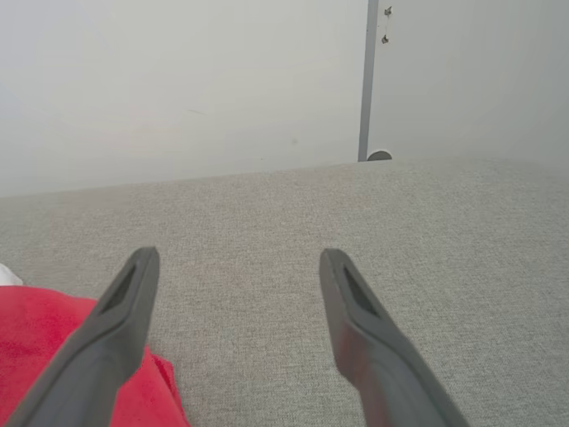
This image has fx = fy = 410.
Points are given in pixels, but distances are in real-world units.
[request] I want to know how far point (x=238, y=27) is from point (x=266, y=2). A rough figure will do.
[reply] 5 cm
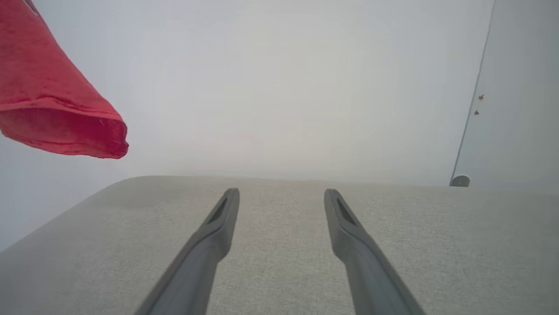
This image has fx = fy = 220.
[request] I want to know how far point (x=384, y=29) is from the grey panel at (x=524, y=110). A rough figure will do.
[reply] 40 cm
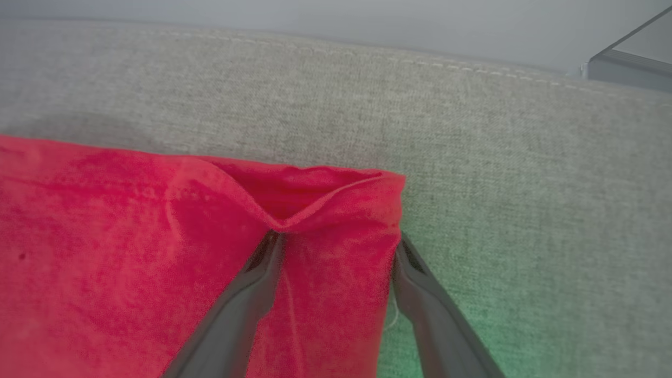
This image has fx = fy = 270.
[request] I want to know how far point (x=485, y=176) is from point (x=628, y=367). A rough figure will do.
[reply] 10 cm
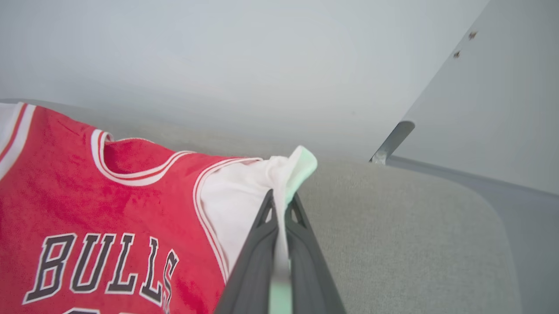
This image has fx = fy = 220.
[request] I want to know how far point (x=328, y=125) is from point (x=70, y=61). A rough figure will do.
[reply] 61 cm
